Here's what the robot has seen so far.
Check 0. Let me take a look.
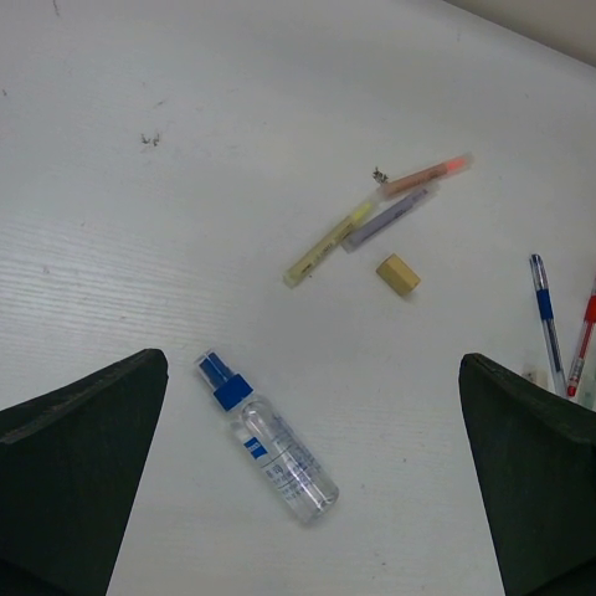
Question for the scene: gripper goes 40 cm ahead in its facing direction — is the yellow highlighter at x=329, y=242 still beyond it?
no
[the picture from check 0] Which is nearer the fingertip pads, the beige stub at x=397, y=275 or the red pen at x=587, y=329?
the beige stub
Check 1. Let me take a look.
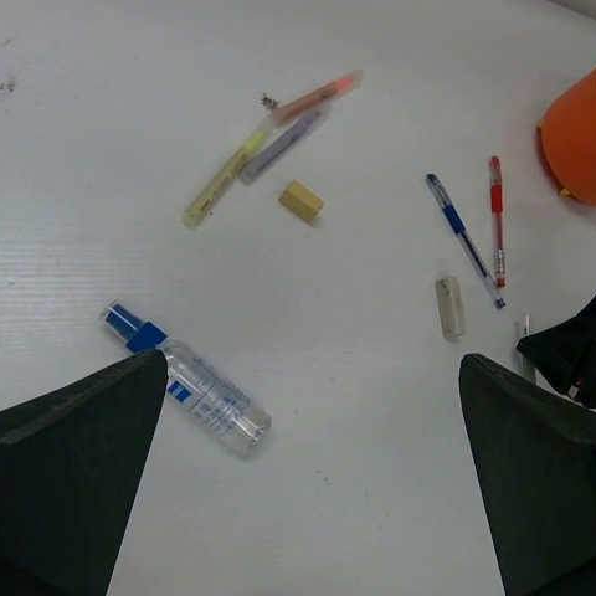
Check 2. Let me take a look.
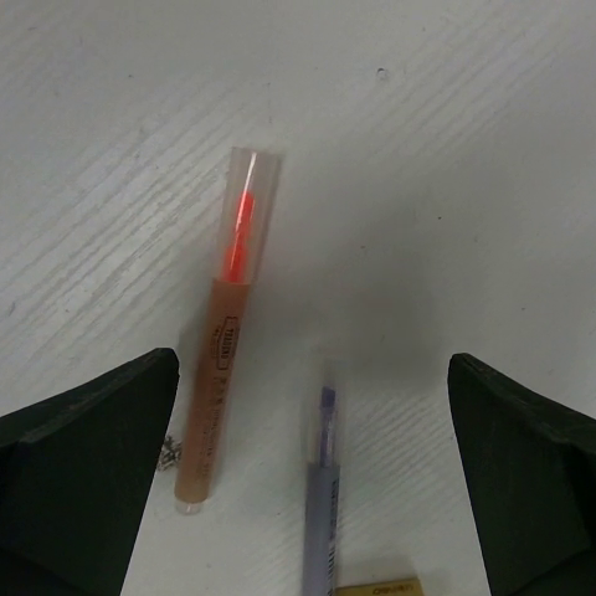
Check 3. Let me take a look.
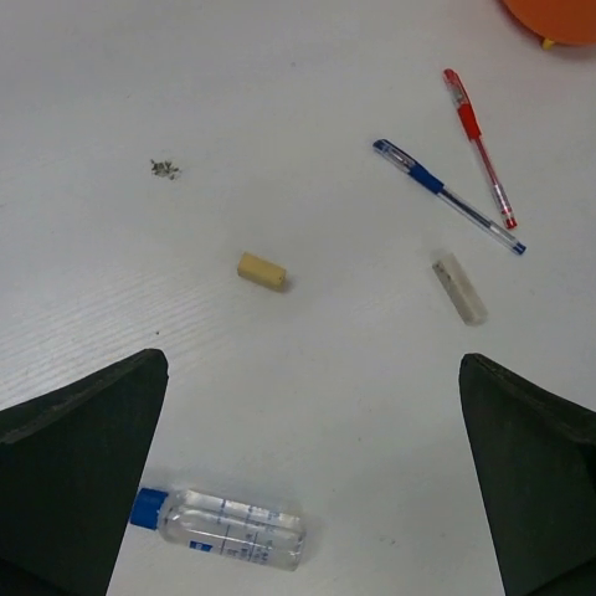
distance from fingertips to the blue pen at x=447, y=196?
28 cm
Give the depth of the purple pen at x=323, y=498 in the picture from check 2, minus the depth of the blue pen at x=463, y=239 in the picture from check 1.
-31 cm
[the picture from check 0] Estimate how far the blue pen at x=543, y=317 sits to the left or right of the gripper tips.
21 cm right
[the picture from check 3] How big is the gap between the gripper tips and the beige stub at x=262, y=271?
20 cm
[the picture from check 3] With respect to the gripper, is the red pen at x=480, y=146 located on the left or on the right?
right
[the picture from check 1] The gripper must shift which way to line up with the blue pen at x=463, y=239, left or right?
right
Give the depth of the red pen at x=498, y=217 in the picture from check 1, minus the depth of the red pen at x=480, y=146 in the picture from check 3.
10 cm
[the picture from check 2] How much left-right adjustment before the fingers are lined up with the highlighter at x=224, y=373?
3 cm left
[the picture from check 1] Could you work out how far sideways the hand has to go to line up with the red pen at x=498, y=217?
18 cm right
